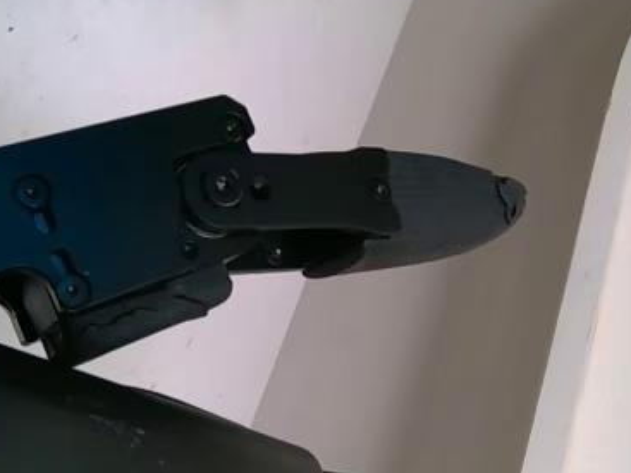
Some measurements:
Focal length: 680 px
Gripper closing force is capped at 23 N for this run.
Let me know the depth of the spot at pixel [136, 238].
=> It's roughly 8.1cm from the lens.
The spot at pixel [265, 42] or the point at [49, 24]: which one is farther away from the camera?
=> Farther: the spot at pixel [265, 42]
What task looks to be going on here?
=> Unclear, no object is being handled
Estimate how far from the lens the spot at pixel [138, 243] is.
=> 8.1cm, roughly.
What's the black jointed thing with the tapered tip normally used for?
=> It's a gripper finger, used for grasping and holding objects.
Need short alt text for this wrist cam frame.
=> Black robot gripper finger near pale surfaces
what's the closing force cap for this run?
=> 23 N
